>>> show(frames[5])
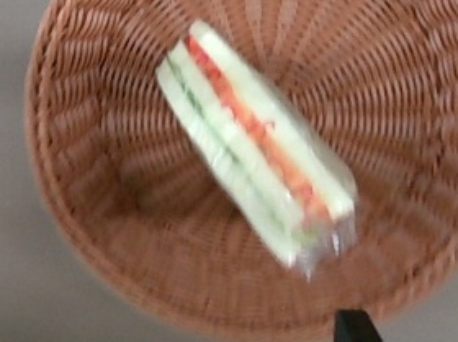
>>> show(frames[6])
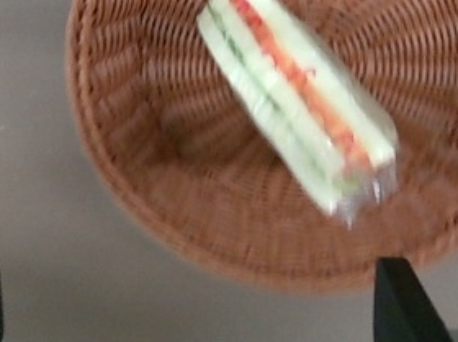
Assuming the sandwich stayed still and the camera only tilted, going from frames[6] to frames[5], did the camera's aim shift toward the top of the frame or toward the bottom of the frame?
Toward the top of the frame
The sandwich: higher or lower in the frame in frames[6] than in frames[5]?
Higher
